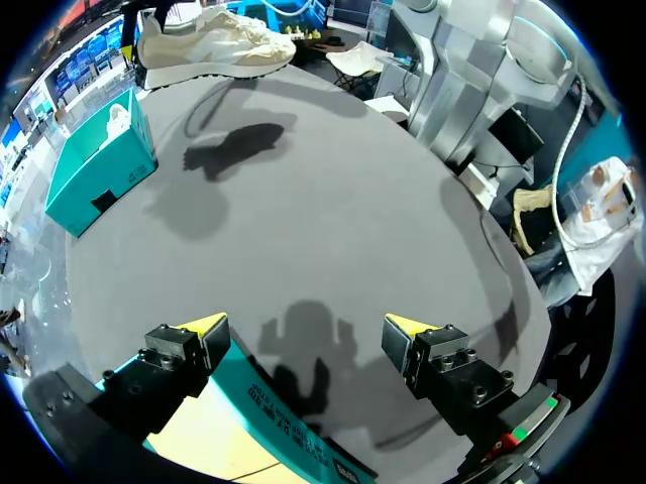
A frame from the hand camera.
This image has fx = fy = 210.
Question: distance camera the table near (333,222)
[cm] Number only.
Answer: 36.2

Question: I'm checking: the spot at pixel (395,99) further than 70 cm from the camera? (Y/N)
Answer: Y

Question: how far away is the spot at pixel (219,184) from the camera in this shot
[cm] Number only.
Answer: 37.2

